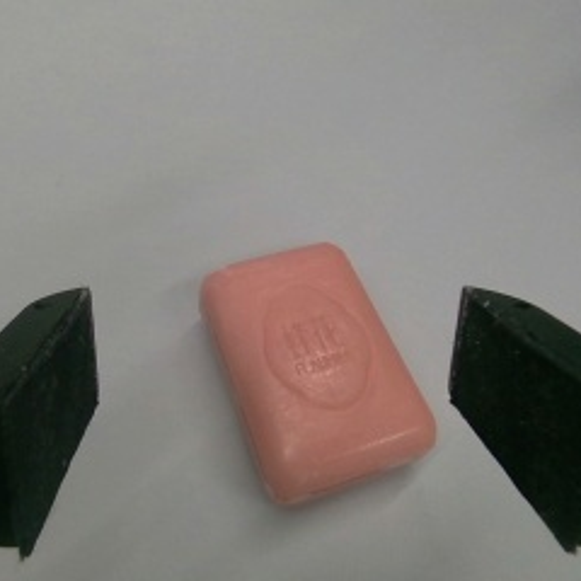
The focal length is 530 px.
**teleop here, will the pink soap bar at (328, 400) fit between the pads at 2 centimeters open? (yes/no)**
no

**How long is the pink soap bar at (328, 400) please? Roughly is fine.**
7 centimeters

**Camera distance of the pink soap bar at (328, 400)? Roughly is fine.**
15 centimeters

